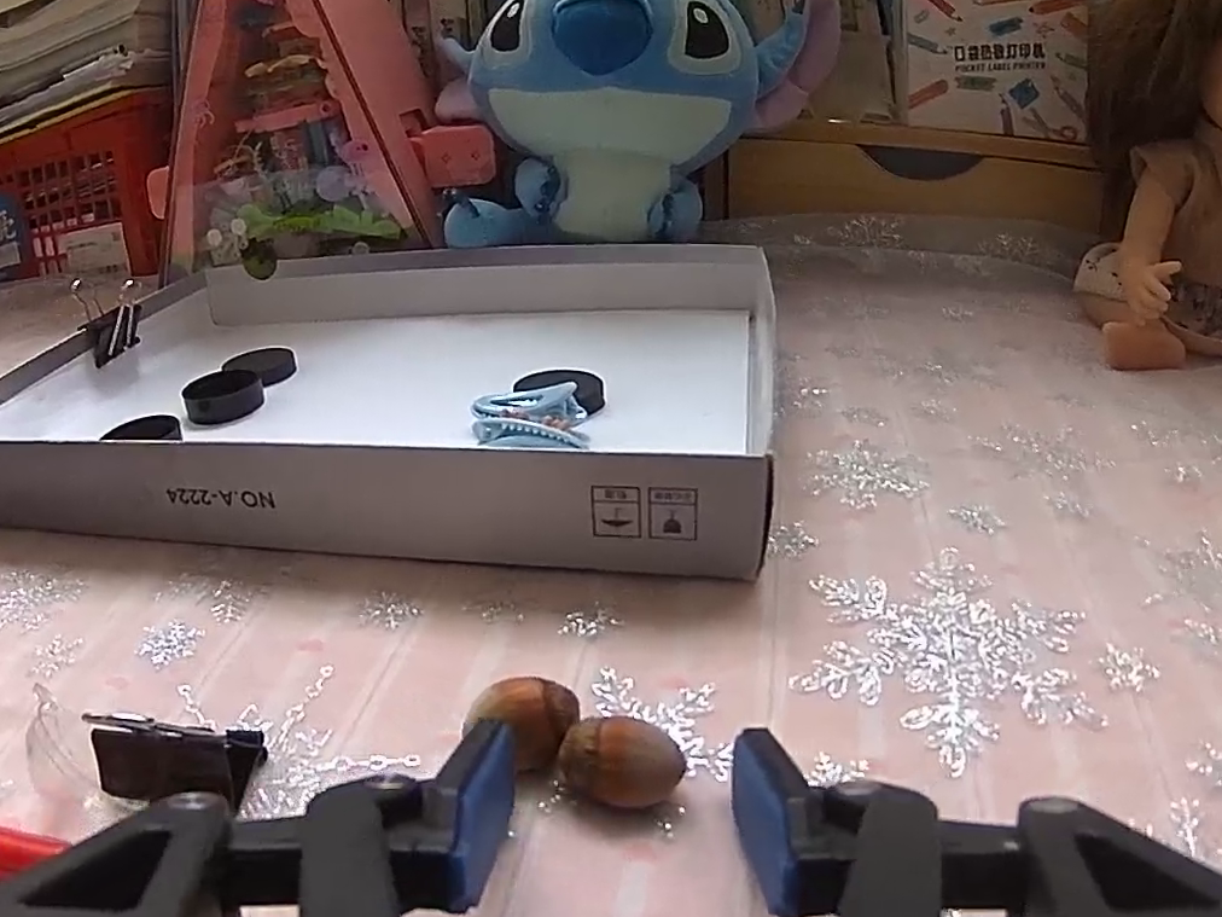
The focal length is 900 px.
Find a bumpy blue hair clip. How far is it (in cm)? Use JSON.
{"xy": [522, 419], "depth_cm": 28.3}
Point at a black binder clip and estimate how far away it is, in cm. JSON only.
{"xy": [146, 758], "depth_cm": 15.6}
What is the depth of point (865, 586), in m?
0.228
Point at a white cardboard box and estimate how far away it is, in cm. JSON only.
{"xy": [361, 452], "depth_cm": 22.6}
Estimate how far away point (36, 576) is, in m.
0.239
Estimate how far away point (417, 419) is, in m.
0.325
